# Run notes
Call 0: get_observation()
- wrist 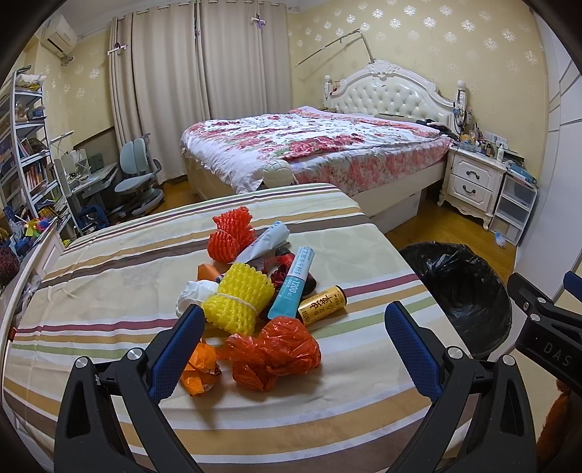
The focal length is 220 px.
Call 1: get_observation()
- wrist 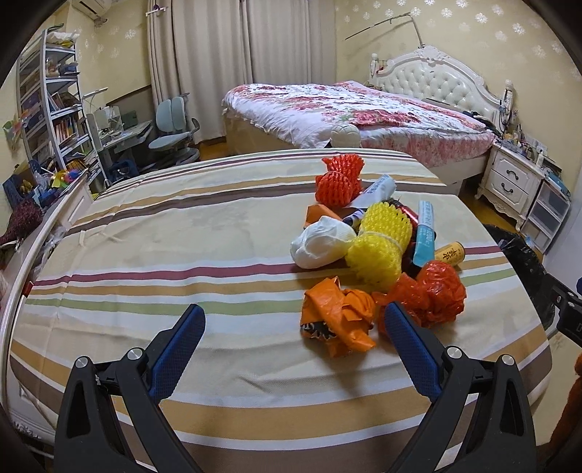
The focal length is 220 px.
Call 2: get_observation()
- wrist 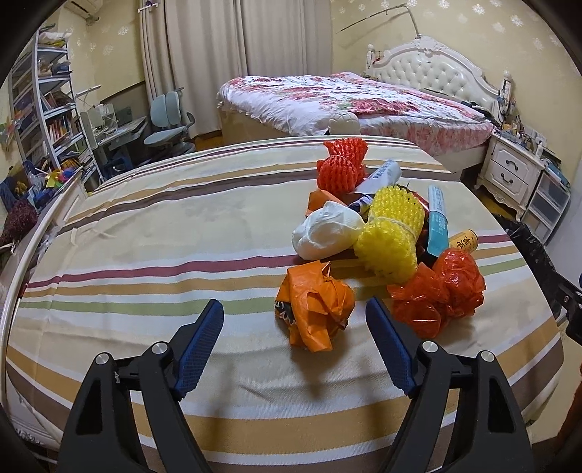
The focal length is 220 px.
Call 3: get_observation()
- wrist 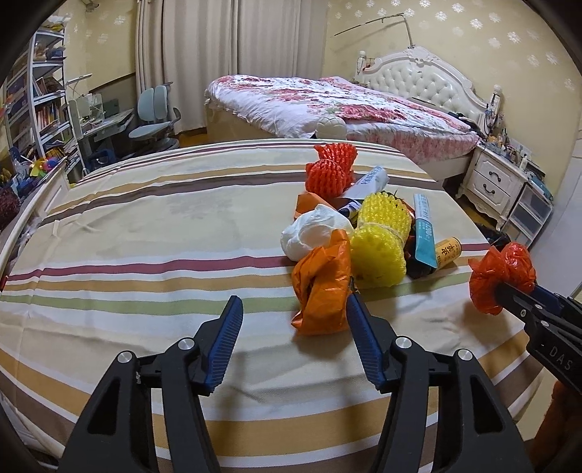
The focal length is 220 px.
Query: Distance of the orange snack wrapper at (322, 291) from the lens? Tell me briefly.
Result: Approximately 12.4 centimetres.
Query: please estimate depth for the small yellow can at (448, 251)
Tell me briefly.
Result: Depth: 17.2 centimetres.
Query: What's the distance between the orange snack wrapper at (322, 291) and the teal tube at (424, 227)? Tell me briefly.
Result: It's about 12.2 centimetres.
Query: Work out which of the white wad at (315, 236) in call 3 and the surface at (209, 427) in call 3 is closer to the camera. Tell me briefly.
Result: the surface at (209, 427) in call 3
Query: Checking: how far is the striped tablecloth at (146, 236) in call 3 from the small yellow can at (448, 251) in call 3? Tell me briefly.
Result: Close to 30.0 centimetres.
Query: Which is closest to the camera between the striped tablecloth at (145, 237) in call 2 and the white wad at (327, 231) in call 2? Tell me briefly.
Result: Going with the white wad.
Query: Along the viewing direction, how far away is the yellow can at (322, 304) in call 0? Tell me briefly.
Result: That's 20.2 centimetres.
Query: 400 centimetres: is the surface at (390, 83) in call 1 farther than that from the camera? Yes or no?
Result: no
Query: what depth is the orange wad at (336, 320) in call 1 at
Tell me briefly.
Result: About 12.5 centimetres from the camera.
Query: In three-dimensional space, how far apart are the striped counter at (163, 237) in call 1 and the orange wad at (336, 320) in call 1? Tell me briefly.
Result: I'd say 23.1 centimetres.
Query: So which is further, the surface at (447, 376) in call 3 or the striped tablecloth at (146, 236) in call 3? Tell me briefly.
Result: the striped tablecloth at (146, 236) in call 3
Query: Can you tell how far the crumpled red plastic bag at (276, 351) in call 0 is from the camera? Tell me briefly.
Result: Estimated at 14.8 centimetres.
